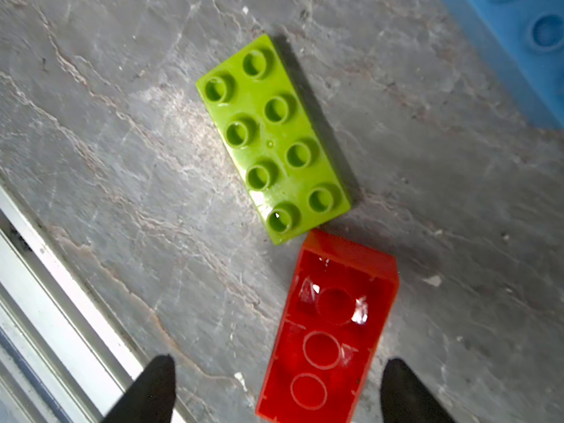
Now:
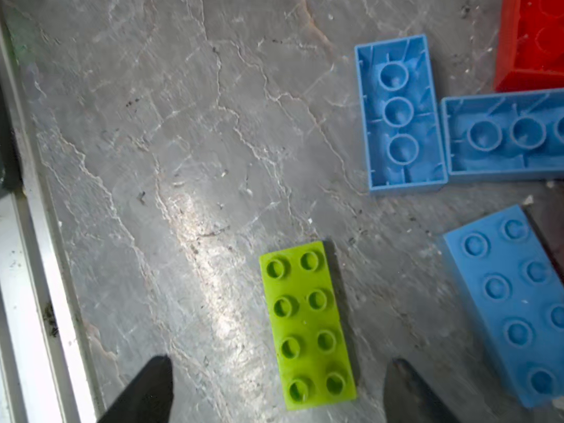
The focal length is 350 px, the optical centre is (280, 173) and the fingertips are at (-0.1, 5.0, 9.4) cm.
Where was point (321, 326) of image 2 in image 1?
[289, 140]
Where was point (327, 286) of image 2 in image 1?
[285, 88]
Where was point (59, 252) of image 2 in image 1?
out of view
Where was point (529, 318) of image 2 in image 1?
out of view
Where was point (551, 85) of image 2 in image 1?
out of view
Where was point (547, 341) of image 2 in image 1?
out of view
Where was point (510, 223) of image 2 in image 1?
out of view
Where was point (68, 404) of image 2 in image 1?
[67, 305]
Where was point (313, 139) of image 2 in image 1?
out of view
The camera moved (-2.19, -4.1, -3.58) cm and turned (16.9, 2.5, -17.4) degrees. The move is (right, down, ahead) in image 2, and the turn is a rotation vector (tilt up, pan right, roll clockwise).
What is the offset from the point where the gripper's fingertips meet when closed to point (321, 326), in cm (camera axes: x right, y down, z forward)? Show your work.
Match in image 1: (289, 140)
Lens distortion: small, but non-square pixels can throw off triangulation
Depth by eye ≈ 15.4 cm
Right of the camera ≈ 1.8 cm
Down from the camera ≈ 6.3 cm
Offset = (right, down, depth) - fingertips = (1.8, 6.3, 15.4) - (-0.1, 5.0, 9.4) = (1.9, 1.3, 6.0) cm
Between the fingers? no
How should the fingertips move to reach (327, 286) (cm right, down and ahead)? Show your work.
Match in image 1: (285, 88)
Lens distortion: small, but non-square pixels can throw off triangulation
Depth by eye ≈ 15.7 cm
Right of the camera ≈ 2.1 cm
Down from the camera ≈ 4.7 cm
Offset = (right, down, depth) - fingertips = (2.1, 4.7, 15.7) - (-0.1, 5.0, 9.4) = (2.2, -0.3, 6.3) cm
Between the fingers? no
